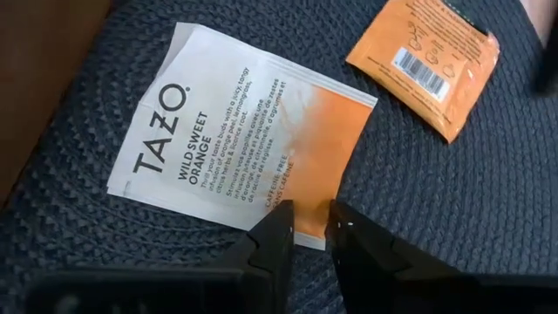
(1) how far behind the white-and-orange tea sachet at (235,140), depth-wise, is the all-orange sachet at (426,61), in centimeters? Just the number.
Solution: 3.2
(2) How far off is the point at (139,38) from whoever took this picture, in centimeters? Just the number.
Solution: 11.9
(3) Depth estimate for the point at (486,122), please. [centimeters] Just the number.
Solution: 15.2
(4) Of the two, the point at (248,256) and the point at (139,17), which one is farther back?
Solution: point at (139,17)
(5) How far into the scene is the point at (248,12), counting from the camera, in centimeters? Just the number.
Solution: 13.3
(6) How far away from the viewer does the point at (512,167) sit, in centimeters? Just the number.
Solution: 15.0
(7) Along the viewing direction, how far away is the point at (240,126), in centimeters? Just the number.
Solution: 11.4
